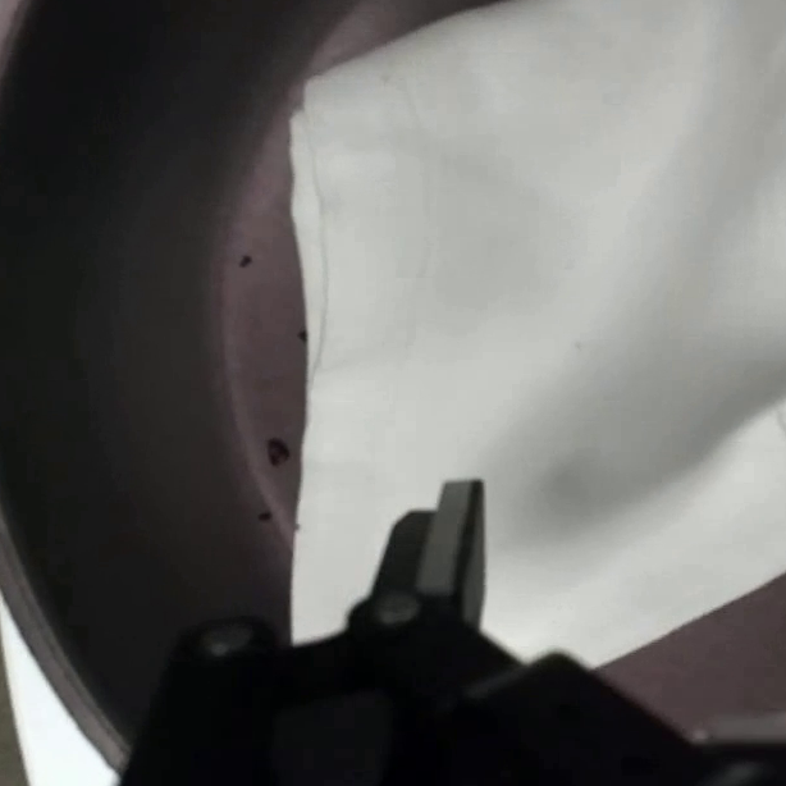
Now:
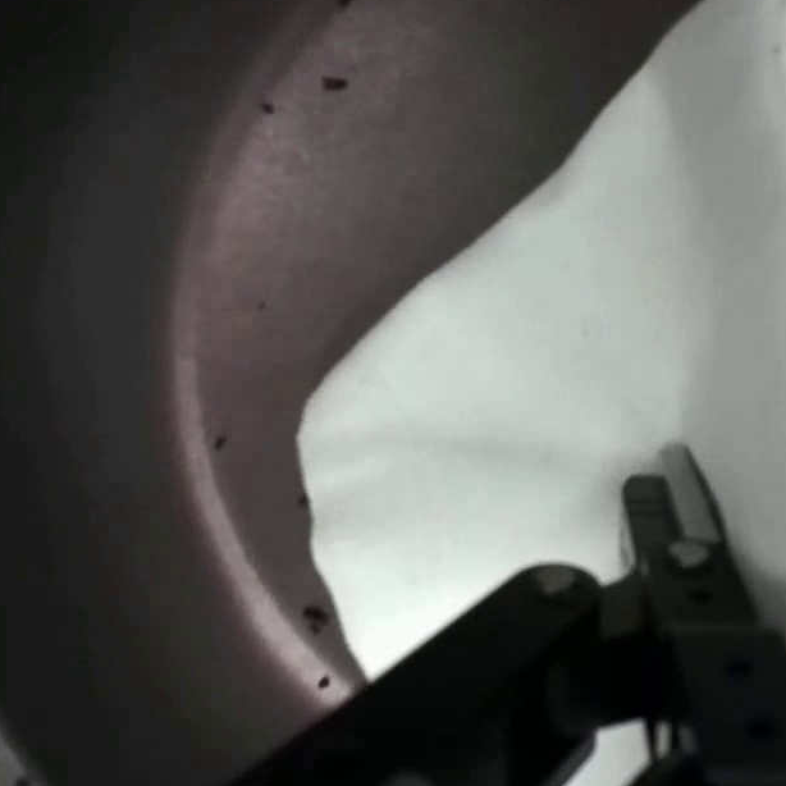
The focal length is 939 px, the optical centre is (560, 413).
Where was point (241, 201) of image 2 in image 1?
[345, 56]
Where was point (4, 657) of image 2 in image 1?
[10, 372]
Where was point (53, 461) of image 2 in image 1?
[107, 223]
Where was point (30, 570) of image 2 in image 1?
[56, 308]
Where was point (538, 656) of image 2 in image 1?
on the gripper
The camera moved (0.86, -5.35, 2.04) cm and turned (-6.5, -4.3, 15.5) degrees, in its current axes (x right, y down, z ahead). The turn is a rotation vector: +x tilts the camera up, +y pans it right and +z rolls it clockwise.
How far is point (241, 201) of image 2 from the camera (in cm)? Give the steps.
Match in image 1: (345, 56)
Lens distortion: small
With the camera's turn undone = (345, 56) rotated by (6.5, 4.3, -15.5) degrees = (305, 2)
Shift in y = 2 - 201 = -199 px
Pixels from centre = 2 - 413 = -411 px
Depth = (focal length * move down - pixels from centre * move ahead) / shift = (939 * (-5.35) - (-411) * 2.04) / (-199) = (-5023.65 - (-838.44)) / (-199) = -4185.21 / (-199) = 21.0 cm
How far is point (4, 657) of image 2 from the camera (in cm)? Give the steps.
Match in image 1: (10, 372)
Lens distortion: small
With the camera's turn undone = (10, 372) rotated by (6.5, 4.3, -15.5) degrees = (94, 404)
Shift in y = 404 - 657 = -253 px
Pixels from centre = 404 - 413 = -9 px
Depth = (focal length * move down - pixels from centre * move ahead) / shift = (939 * (-5.35) - (-9) * 2.04) / (-253) = (-5023.65 - (-18.36)) / (-253) = -5005.29 / (-253) = 19.8 cm
